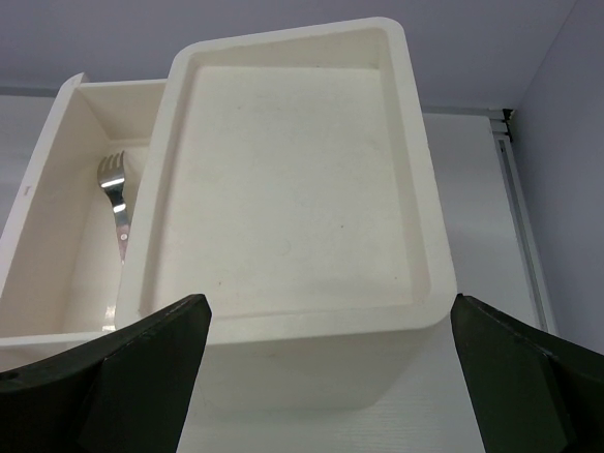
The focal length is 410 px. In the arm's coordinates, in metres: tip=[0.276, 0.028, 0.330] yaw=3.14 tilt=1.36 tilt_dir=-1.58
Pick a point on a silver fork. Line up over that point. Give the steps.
Silver fork: at (111, 176)
Going straight down, the gripper lands at: (319, 416)
Error right in the image ≈ -0.193 m
Error up in the image ≈ 0.180 m
Image right, in the arm's axes = (cos(yaw), sin(yaw)) = (cos(3.14), sin(3.14)) = (-1.000, 0.002)
Image up, in the arm's axes = (-sin(yaw), cos(yaw)) = (-0.002, -1.000)
Move = error right × image right + error up × image up = -0.193 × (-1.000, 0.002) + 0.180 × (-0.002, -1.000) = (0.193, -0.180) m
New position = tip + move = (0.276, 0.028) + (0.193, -0.180) = (0.469, -0.152) m
Distance to move = √(0.193² + (-0.180)²) = 0.264 m
Lined up before moving (within 0.02 m)? 0.264 ≥ 0.02, so no
